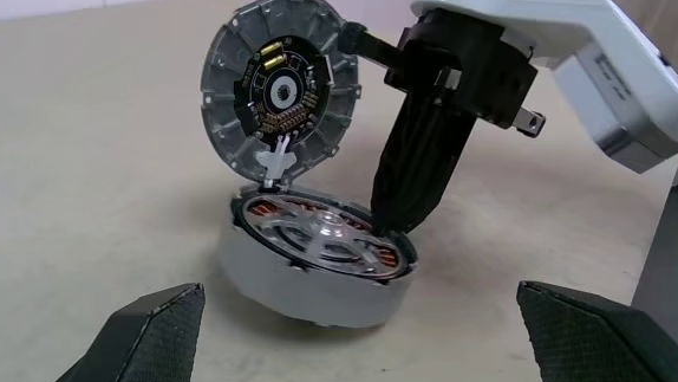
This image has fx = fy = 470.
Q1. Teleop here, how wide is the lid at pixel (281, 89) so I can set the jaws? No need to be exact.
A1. Just about 3 inches.

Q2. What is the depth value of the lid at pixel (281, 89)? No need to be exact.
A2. Roughly 9 inches from the viewpoint.

